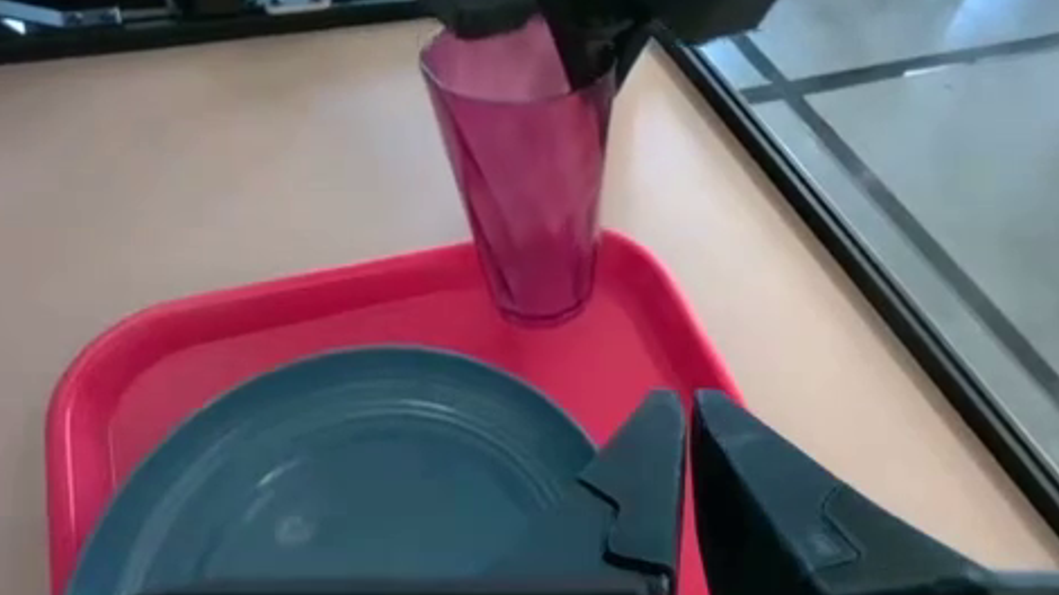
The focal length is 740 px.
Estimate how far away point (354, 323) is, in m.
0.441
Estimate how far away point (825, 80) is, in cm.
221.2
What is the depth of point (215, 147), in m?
0.508
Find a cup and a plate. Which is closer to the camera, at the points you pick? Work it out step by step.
Cup: at (523, 125), depth ≈ 31.1 cm
Plate: at (368, 467), depth ≈ 37.2 cm
Comparison: 31.1 < 37.2
Closer: cup
